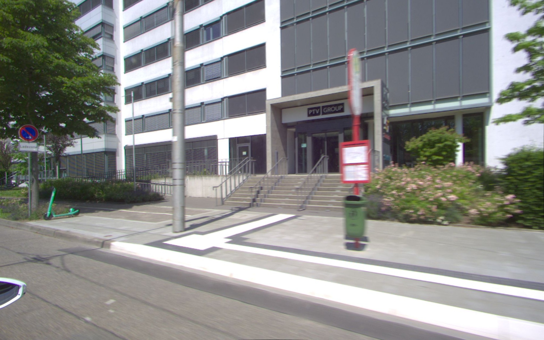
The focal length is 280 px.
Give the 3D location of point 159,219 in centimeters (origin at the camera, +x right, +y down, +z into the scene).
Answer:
(-382, 146, 945)

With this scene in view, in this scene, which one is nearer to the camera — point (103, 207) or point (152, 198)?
point (103, 207)

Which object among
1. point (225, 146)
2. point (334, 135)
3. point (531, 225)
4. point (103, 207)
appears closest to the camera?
point (531, 225)

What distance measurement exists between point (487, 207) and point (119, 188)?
671 inches

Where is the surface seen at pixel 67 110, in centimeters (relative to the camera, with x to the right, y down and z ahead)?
(-847, -259, 1152)

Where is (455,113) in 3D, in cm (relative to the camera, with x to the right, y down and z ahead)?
(916, -296, 1393)

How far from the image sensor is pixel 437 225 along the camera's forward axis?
7200mm

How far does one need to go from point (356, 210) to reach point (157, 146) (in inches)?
966

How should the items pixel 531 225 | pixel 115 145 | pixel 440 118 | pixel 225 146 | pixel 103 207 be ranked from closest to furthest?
pixel 531 225 < pixel 103 207 < pixel 440 118 < pixel 225 146 < pixel 115 145

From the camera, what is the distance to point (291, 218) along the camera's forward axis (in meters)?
8.80

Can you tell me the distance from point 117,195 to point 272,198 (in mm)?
9166

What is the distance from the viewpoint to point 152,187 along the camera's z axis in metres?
19.8

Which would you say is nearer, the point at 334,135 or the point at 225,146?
the point at 334,135

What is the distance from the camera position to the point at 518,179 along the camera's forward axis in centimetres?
646

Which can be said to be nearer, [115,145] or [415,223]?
[415,223]

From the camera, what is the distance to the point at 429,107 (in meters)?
13.9

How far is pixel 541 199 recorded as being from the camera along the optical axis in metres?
6.24

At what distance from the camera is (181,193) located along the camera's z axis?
708 centimetres

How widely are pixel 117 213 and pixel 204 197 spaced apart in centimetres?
604

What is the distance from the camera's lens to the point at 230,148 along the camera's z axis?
21612mm

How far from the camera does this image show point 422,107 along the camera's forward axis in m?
14.0

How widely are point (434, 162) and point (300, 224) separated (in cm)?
661

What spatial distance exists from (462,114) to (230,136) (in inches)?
580
